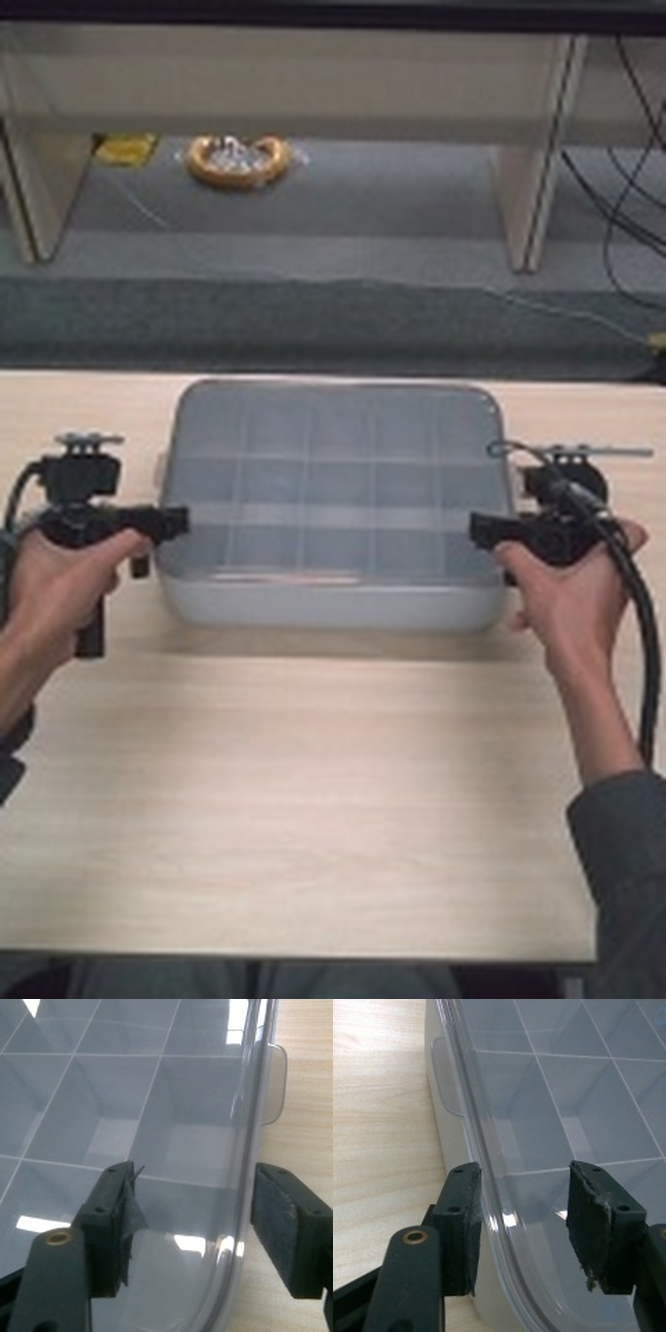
Of the point at (450, 1257) and the point at (387, 1086), the one farther from the camera is the point at (387, 1086).
The distance between the camera and the point at (366, 1081) comes out to eight inches.
When the point at (406, 1163) and the point at (602, 1274) are compared by distance to the camera, the closer is the point at (602, 1274).
The distance between the lens and the point at (390, 1198) is seven inches.
The point at (417, 1036) sits ten inches from the camera.
